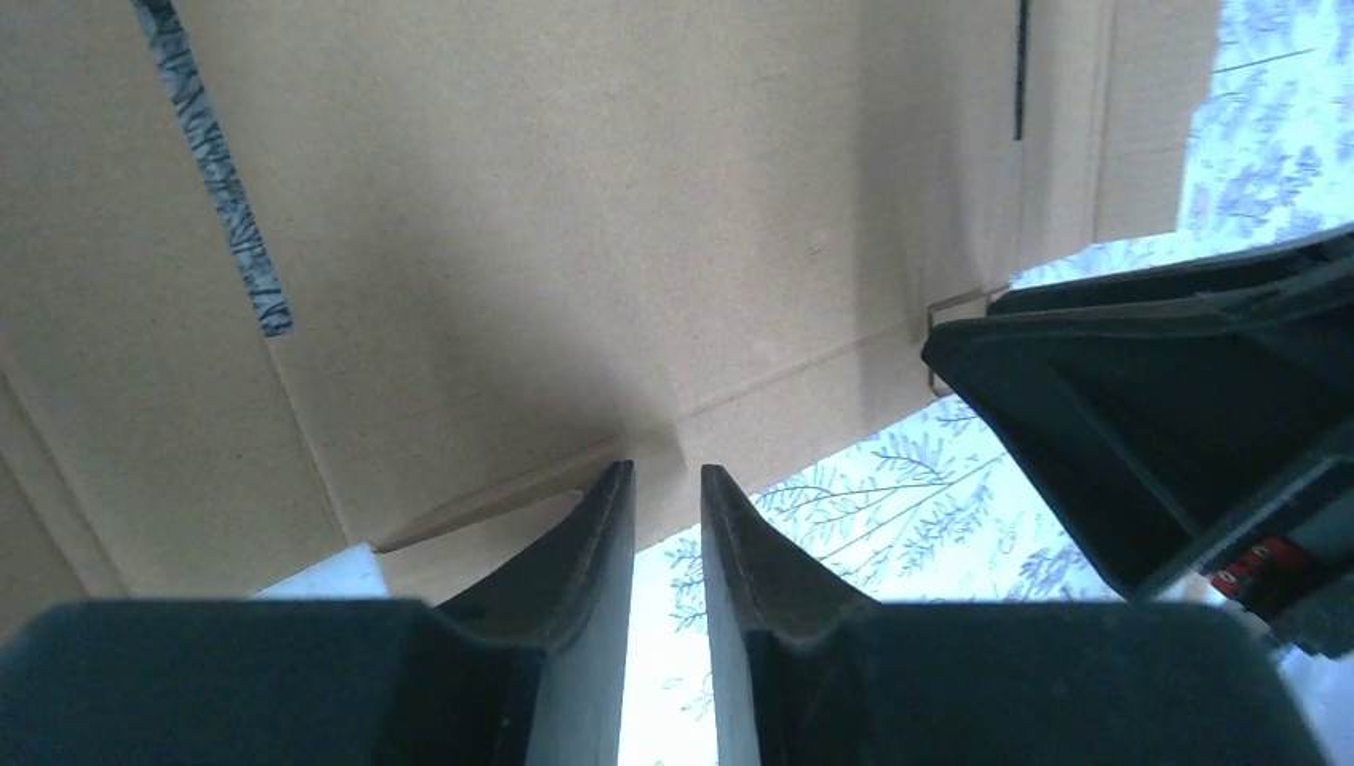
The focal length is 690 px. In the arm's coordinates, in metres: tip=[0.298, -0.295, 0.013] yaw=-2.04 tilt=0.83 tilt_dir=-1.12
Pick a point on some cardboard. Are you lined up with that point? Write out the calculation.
Cardboard: at (628, 214)
Going straight down, the gripper lands at: (654, 468)
Error right in the picture ~ -0.007 m
Error up in the picture ~ 0.055 m
Picture right, in the arm's axes = (cos(yaw), sin(yaw)) = (cos(-2.04), sin(-2.04)) = (-0.452, -0.892)
Picture up, in the arm's axes = (-sin(yaw), cos(yaw)) = (0.892, -0.452)
Move = error right * picture right + error up * picture up = -0.007 * (-0.452, -0.892) + 0.055 * (0.892, -0.452) = (0.052, -0.019) m
Target = tip + move = (0.298, -0.295) + (0.052, -0.019) = (0.350, -0.314) m
Length of the move = sqrt(0.052**2 + (-0.019)**2) = 0.055 m
Lined up (within 0.02 m)? 0.055 >= 0.02, so no
